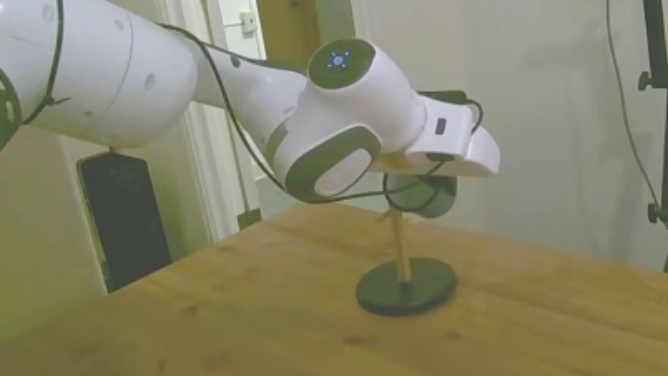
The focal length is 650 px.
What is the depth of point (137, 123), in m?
0.516
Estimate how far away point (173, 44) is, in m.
0.549
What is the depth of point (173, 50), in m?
0.540
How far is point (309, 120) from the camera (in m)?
0.667
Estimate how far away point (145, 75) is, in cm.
50.5
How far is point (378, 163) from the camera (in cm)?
85.1
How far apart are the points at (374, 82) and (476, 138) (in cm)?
17.2
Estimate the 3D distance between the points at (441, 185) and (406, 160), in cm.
15.2
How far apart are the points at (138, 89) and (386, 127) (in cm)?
27.0
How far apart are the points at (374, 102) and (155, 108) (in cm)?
22.2
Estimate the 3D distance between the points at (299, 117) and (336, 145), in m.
0.048
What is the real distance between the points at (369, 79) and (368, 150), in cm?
8.3
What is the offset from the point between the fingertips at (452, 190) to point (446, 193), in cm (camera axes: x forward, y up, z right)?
-1.4, -0.3, -1.0
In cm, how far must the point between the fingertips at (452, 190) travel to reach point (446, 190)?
2.9
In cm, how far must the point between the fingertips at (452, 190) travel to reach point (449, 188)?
3.6
